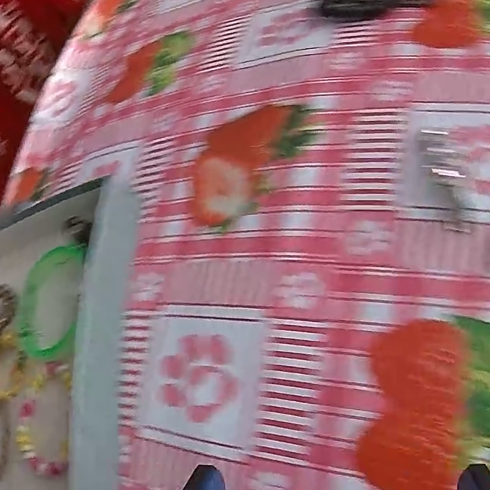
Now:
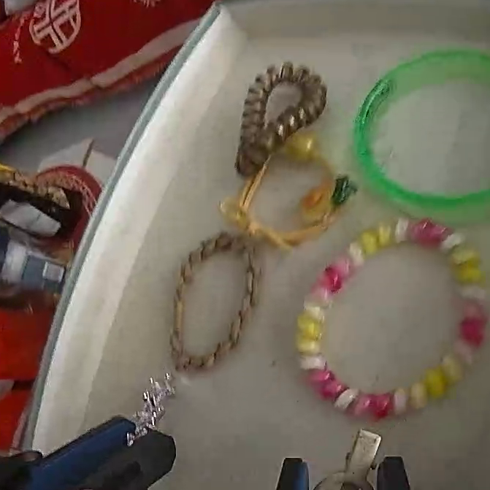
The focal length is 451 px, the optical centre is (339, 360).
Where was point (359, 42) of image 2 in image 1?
[27, 252]
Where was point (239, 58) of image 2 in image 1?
out of view
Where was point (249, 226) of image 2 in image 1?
out of view
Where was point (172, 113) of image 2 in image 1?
out of view
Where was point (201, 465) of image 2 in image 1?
out of view
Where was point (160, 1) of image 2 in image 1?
out of view
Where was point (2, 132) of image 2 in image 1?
out of view
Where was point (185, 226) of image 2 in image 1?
out of view
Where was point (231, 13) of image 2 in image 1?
out of view
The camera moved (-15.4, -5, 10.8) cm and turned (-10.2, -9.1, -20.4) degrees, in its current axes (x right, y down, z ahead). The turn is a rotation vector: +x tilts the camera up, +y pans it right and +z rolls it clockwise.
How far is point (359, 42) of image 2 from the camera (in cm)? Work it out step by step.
Same point in image 1: (27, 252)
Lens distortion: too large to triangulate
Depth ~ 17.9 cm
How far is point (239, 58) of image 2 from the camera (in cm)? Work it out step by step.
Same point in image 1: out of view, so can't triangulate
Depth ~ 21.1 cm
